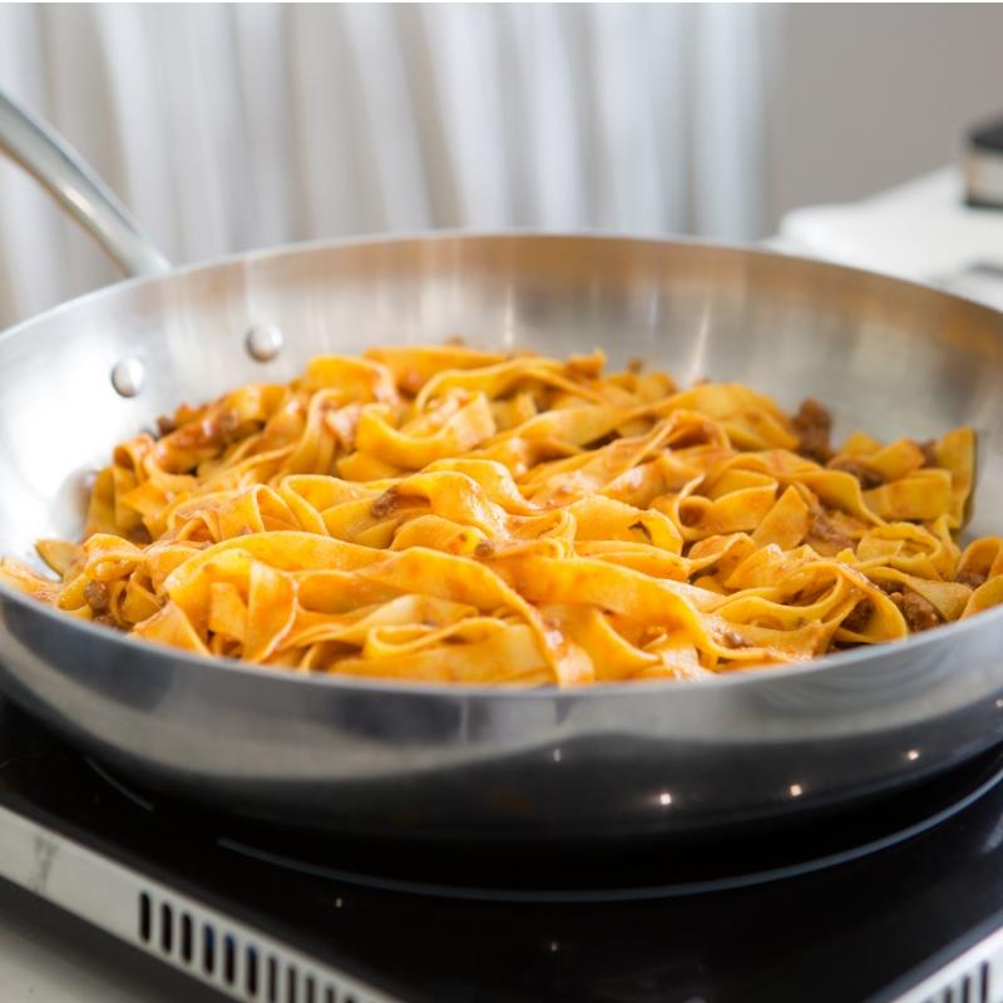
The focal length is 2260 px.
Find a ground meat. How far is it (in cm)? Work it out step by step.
Position in the image: (814, 430)
Endpoints: (809, 398), (819, 462)
Apparent size = √((819 − 809)² + (462 − 398)²) = 65 px
Actual size ≈ 1.8 cm
Depth = focal length × actual size ÷ apparent size = 2260 × 1.8 ÷ 65 = 62.6 cm
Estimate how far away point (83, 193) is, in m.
0.602
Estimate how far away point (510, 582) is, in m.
0.500
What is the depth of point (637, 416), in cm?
62.4
